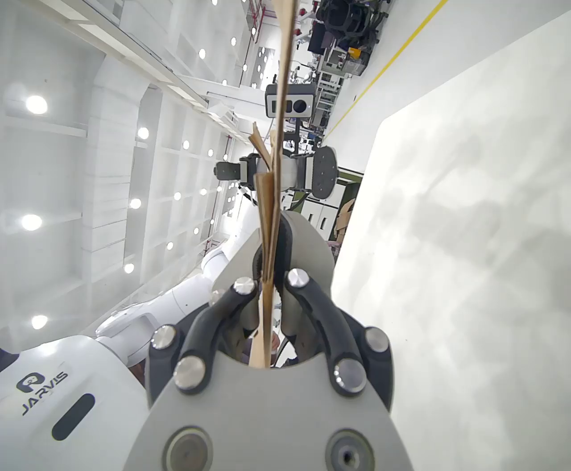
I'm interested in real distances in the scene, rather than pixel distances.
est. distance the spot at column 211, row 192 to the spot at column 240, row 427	772 cm.
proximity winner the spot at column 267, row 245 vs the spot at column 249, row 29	The spot at column 267, row 245.
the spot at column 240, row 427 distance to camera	5 cm.
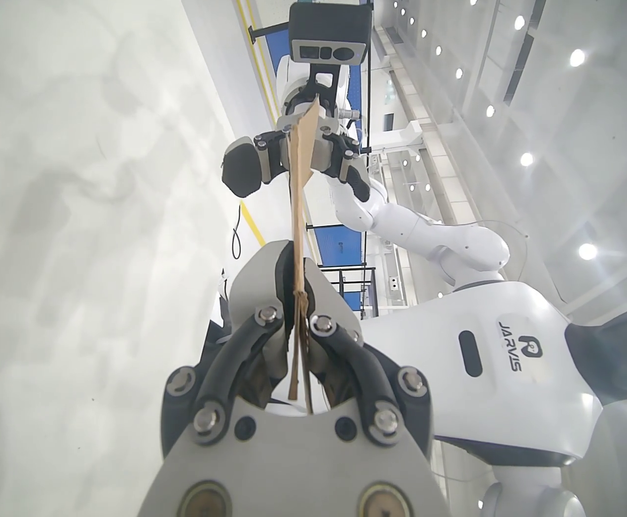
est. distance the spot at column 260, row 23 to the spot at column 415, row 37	502 cm.
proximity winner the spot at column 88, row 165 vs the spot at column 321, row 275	The spot at column 321, row 275.
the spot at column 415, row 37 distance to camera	527 cm.
